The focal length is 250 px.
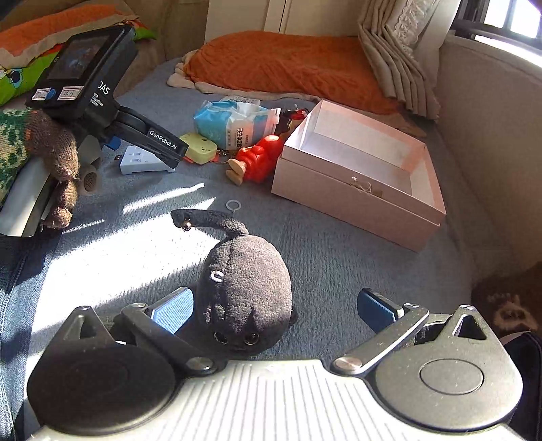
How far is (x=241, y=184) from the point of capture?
0.31 meters

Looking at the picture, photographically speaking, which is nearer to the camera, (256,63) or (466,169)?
(466,169)

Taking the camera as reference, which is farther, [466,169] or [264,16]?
[264,16]

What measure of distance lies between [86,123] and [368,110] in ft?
1.90

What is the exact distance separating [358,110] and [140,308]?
0.60 meters

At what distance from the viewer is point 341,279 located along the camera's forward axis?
0.772 feet

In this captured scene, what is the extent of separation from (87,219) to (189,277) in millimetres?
148

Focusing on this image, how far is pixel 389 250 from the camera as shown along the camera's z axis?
0.882ft

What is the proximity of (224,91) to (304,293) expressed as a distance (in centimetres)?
51.6

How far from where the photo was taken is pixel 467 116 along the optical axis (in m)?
0.42

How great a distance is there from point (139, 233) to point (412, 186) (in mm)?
388

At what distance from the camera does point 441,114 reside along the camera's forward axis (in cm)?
52.4

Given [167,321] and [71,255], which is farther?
[71,255]

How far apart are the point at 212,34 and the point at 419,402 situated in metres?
1.06

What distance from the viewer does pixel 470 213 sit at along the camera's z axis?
1.137 ft

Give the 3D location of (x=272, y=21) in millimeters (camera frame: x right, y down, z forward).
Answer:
(-2, -720, 664)

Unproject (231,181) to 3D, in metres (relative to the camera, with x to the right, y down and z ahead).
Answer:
(-0.052, -0.059, 0.314)

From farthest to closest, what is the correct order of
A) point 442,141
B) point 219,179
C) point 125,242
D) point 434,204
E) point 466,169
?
point 442,141, point 466,169, point 219,179, point 434,204, point 125,242

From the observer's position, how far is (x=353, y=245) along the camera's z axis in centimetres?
26.6

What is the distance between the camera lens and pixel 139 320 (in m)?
0.07

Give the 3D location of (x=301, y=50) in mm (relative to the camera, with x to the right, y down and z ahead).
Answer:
(85, -522, 605)

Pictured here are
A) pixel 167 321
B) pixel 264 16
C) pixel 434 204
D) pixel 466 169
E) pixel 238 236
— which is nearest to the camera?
pixel 167 321

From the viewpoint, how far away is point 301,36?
0.65m
